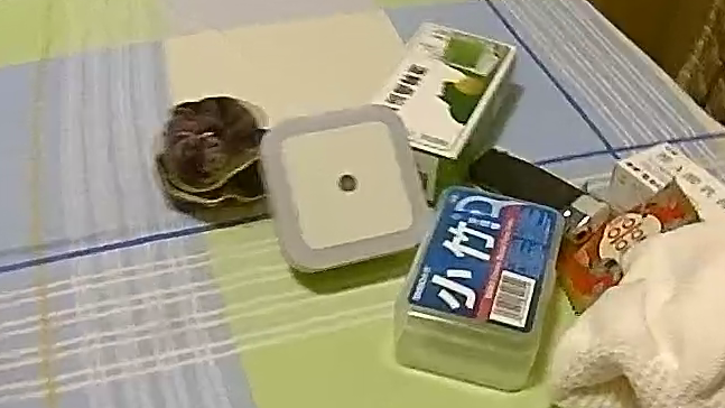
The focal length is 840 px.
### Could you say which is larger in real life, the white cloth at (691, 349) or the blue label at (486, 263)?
white cloth

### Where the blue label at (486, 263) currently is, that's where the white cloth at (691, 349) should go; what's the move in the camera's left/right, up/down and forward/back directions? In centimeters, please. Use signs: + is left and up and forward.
[6.4, 2.9, 5.7]

